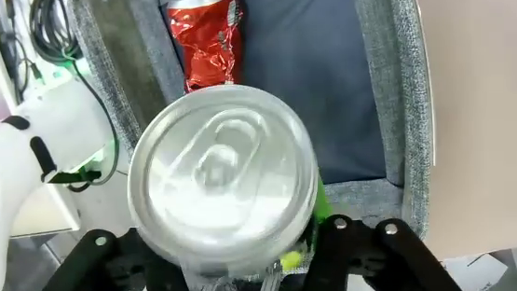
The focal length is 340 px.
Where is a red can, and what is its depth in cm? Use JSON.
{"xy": [205, 17], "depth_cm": 23.3}
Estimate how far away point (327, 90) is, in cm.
27.3
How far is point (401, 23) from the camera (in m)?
0.17
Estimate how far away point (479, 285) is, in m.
1.19
